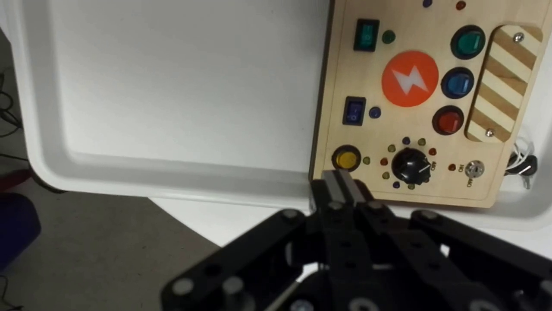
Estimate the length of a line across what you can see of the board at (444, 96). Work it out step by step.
Actual size ≈ 15.0 cm
Opposite edges: (323, 81), (525, 107)
Apparent size = √((525 − 323)² + (107 − 81)²) = 204 px
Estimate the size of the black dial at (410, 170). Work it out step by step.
Actual size ≈ 2.8 cm
Opposite edges: (410, 184), (412, 148)
Apparent size = √((412 − 410)² + (184 − 148)²) = 36 px
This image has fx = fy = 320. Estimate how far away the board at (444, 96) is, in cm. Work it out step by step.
Distance = focal length × actual size / apparent size = 320 × 15.0 / 204 = 23.5 cm
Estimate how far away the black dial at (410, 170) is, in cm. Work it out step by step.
Distance = focal length × actual size / apparent size = 320 × 2.8 / 36 = 24.9 cm
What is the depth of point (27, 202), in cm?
104.4
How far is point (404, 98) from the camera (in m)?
0.24
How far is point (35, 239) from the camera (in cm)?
106.3
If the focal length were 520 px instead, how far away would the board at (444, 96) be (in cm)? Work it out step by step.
Distance = focal length × actual size / apparent size = 520 × 15.0 / 204 = 38.2 cm
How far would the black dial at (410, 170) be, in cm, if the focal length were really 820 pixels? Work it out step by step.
Distance = focal length × actual size / apparent size = 820 × 2.8 / 36 = 63.8 cm
